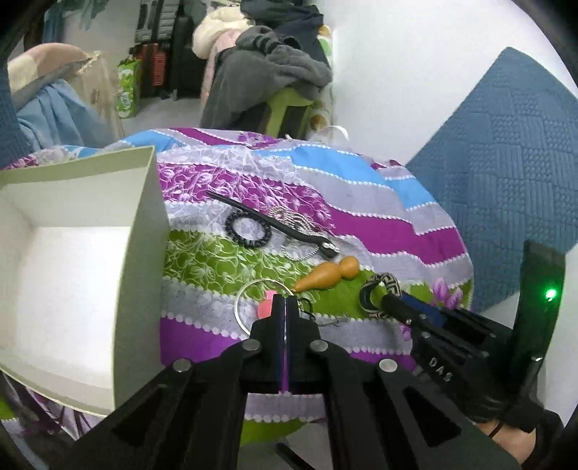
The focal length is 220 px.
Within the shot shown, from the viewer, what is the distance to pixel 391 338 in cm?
23.1

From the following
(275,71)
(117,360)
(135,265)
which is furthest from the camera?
(275,71)

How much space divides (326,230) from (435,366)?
0.217 meters

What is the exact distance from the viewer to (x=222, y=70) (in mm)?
578

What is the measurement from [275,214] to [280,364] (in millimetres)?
228

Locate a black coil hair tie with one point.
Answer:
(248, 231)

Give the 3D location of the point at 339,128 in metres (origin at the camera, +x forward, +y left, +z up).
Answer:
(0.546, -0.153, 0.315)

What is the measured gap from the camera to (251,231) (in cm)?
25.6

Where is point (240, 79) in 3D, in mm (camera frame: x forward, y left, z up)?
(536, 134, 495)

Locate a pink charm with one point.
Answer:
(267, 307)

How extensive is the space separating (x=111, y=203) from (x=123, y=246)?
0.170 feet

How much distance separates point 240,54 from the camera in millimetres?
517

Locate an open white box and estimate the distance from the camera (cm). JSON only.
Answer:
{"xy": [142, 231], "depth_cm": 12.4}

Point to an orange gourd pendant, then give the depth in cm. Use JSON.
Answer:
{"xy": [327, 276], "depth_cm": 23.8}

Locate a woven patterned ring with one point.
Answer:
[379,294]

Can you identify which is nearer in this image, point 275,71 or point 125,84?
point 275,71

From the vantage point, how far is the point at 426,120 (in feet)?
1.320

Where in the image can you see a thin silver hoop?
(243, 297)

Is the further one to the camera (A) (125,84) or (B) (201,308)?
(A) (125,84)

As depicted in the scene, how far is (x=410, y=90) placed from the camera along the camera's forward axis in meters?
0.420

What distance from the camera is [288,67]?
0.477m

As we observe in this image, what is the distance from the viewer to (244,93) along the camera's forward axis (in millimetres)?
550

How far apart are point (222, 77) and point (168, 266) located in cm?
70.8
